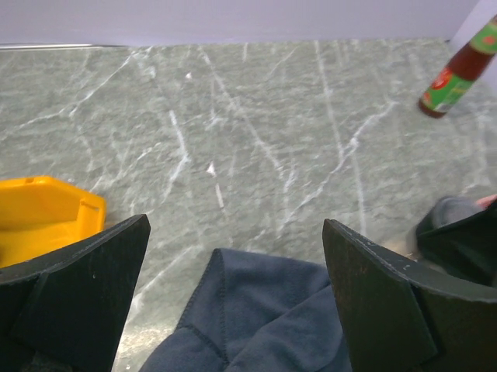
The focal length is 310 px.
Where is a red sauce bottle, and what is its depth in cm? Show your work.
Location: (454, 74)
Edge pixels: (452, 56), (477, 78)
Size in pixels = √((477 − 452)² + (78 − 56)²) = 33 px
True size ≈ 5.1 cm
Distance from the camera = focal length × true size / size in pixels = 310 × 5.1 / 33 = 47.9 cm
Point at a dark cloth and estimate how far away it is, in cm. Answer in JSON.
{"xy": [264, 318], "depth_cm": 31.5}
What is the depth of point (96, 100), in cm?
45.7
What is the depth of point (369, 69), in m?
0.592
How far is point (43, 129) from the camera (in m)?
0.416
